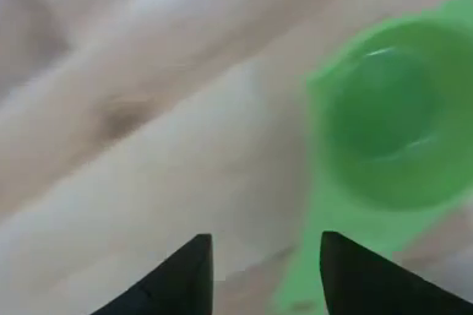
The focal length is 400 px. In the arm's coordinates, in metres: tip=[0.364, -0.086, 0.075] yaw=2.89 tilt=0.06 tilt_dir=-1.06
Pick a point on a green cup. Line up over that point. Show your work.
Green cup: at (414, 92)
Spot straight below the gripper: (258, 170)
Error right in the image ≈ 0.067 m
Error up in the image ≈ 0.037 m
Image right, in the arm's axes = (cos(yaw), sin(yaw)) = (cos(2.89), sin(2.89)) = (-0.969, 0.249)
Image up, in the arm's axes = (-sin(yaw), cos(yaw)) = (-0.249, -0.969)
Move = error right × image right + error up × image up = 0.067 × (-0.969, 0.249) + 0.037 × (-0.249, -0.969) = (-0.074, -0.019) m
Goal = tip + move = (0.364, -0.086) + (-0.074, -0.019) = (0.290, -0.105) m
Distance to move = √((-0.074)² + (-0.019)²) = 0.076 m
Already lined up (within 0.02 m)? 0.076 ≥ 0.02, so no
